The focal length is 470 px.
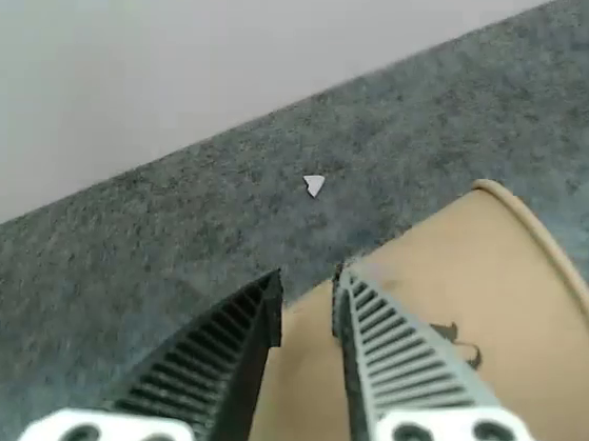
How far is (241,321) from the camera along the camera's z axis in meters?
0.11

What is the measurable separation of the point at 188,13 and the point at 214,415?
26.8 cm

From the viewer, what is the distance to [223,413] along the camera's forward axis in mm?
89

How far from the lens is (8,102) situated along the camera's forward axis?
30.1 centimetres

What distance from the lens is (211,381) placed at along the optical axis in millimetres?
93

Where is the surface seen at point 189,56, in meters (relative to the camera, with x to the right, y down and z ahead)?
(-0.069, -0.108, 0.311)

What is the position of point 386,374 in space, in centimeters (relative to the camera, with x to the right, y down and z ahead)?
(1.7, 2.9, 9.1)

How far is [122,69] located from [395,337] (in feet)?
0.90

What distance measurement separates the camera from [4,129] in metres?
0.31

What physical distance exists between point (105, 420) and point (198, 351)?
2.6cm

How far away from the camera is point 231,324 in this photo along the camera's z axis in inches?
4.36

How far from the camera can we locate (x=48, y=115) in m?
0.32

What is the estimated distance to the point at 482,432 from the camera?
76 millimetres

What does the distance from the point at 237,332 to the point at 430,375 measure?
0.143ft
